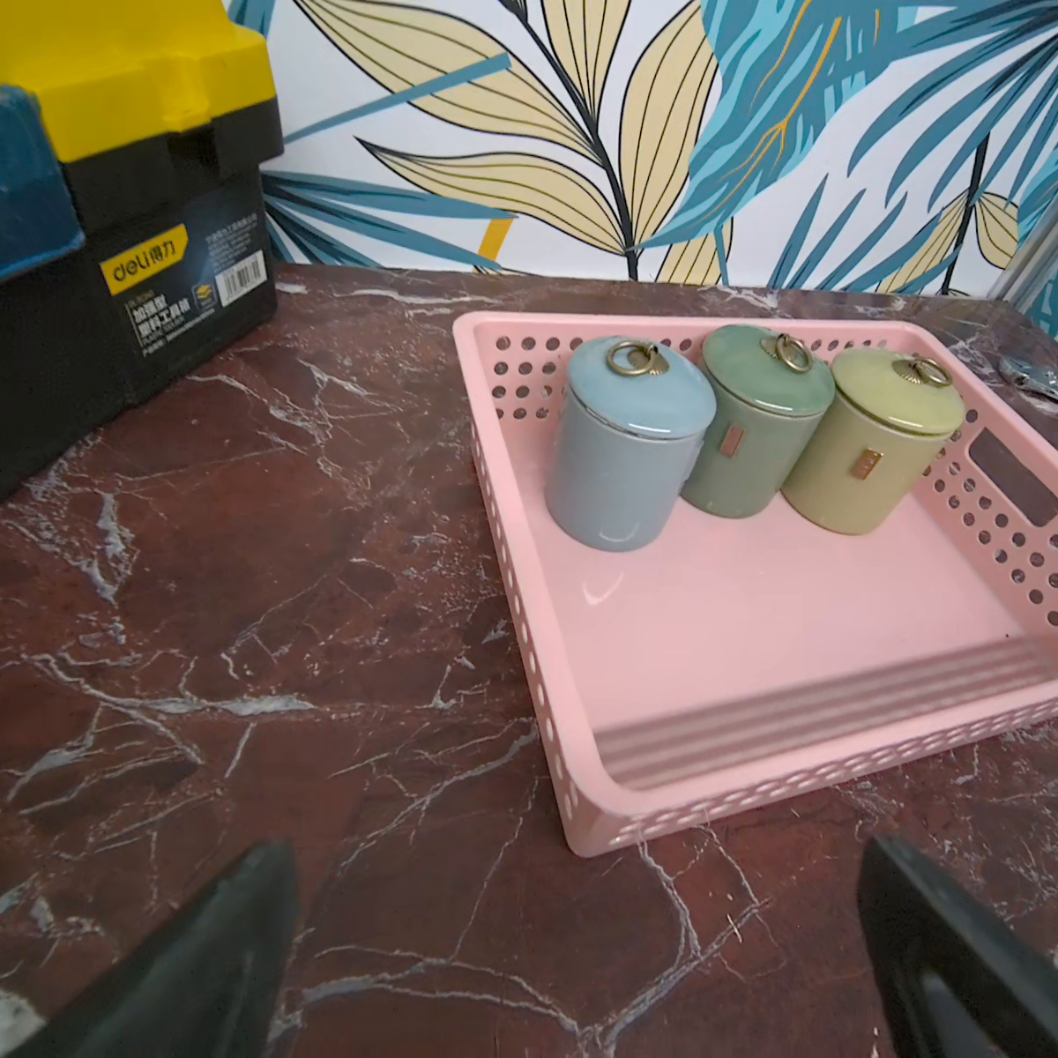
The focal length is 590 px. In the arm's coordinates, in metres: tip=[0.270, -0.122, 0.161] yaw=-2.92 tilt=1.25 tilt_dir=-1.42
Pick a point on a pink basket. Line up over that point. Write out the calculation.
Pink basket: at (784, 634)
Going straight down, the gripper lands at: (476, 1012)
Gap right in the image ~ 0.151 m
Gap up in the image ~ 0.162 m
Image right, in the arm's axes = (cos(yaw), sin(yaw)) = (cos(-2.92), sin(-2.92)) = (-0.976, -0.220)
Image up, in the arm's axes = (-sin(yaw), cos(yaw)) = (0.220, -0.976)
Move = gap right * image right + gap up * image up = 0.151 * (-0.976, -0.220) + 0.162 * (0.220, -0.976) = (-0.112, -0.191) m
Goal = tip + move = (0.270, -0.122) + (-0.112, -0.191) = (0.158, -0.313) m
Distance to move = sqrt((-0.112)**2 + (-0.191)**2) = 0.221 m
Lined up before moving (within 0.02 m)? 0.221 >= 0.02, so no
